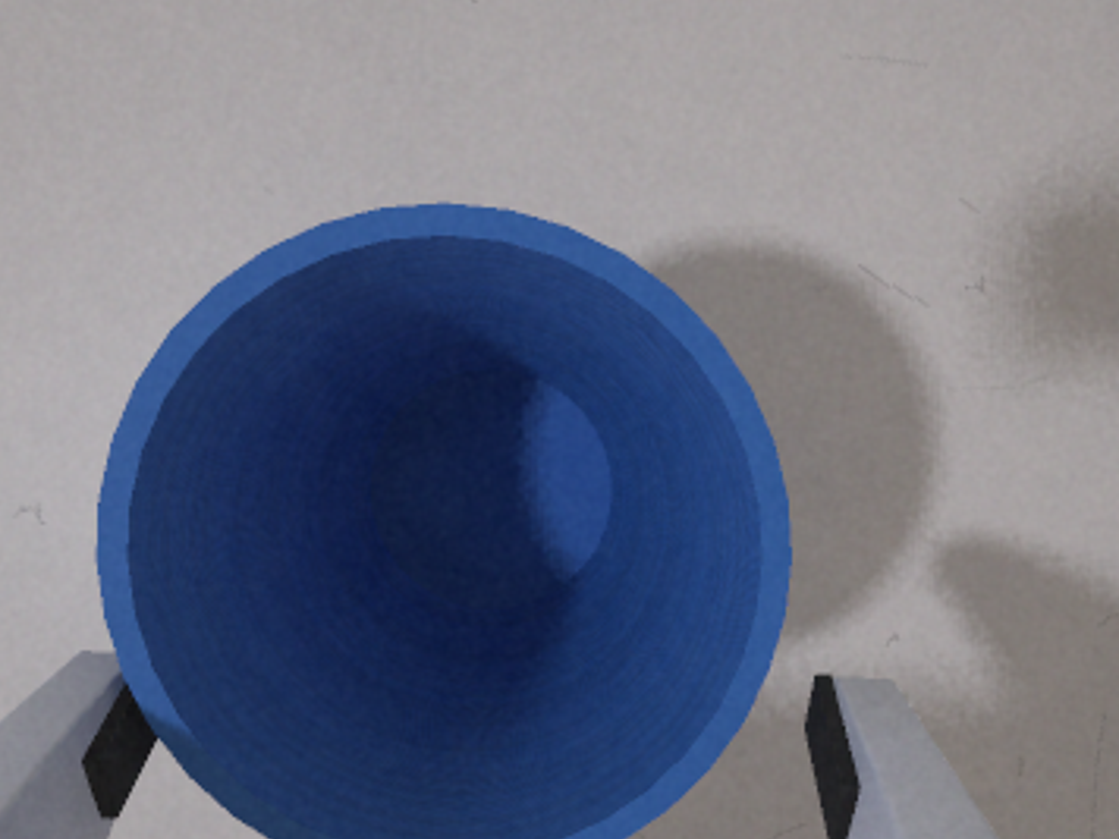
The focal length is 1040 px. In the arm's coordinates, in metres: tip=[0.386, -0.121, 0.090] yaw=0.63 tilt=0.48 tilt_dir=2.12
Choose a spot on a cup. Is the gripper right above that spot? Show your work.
Cup: at (444, 545)
Spot straight below the gripper: (511, 579)
Error right in the picture ≈ -0.011 m
Error up in the picture ≈ 0.005 m
Picture right, in the arm's axes = (cos(yaw), sin(yaw)) = (cos(0.63), sin(0.63)) = (0.808, 0.589)
Picture up, in the arm's axes = (-sin(yaw), cos(yaw)) = (-0.589, 0.808)
Move = error right * picture right + error up * picture up = -0.011 * (0.808, 0.589) + 0.005 * (-0.589, 0.808) = (-0.012, -0.002) m
Goal = tip + move = (0.386, -0.121) + (-0.012, -0.002) = (0.374, -0.123) m
Length of the move = sqrt((-0.012)^2 + (-0.002)^2) = 0.012 m
Lined up (within 0.02 m)? 0.012 < 0.02, so yes
